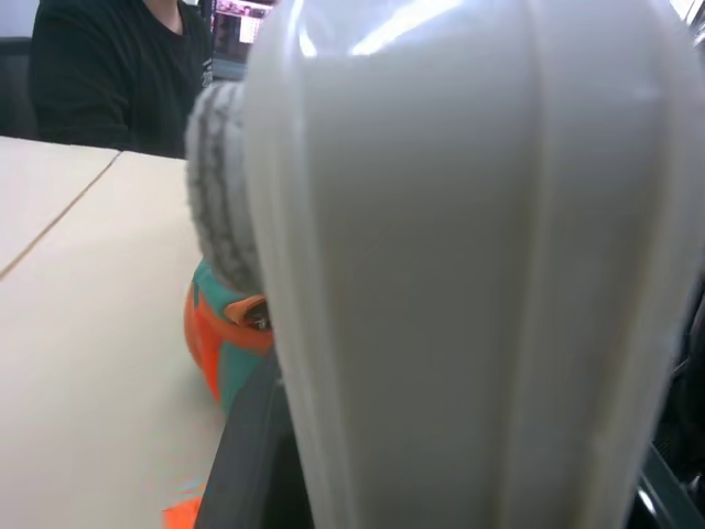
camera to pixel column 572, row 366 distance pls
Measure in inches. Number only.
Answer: 2
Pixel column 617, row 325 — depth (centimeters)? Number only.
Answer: 5
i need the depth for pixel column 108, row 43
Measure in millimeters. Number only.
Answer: 792
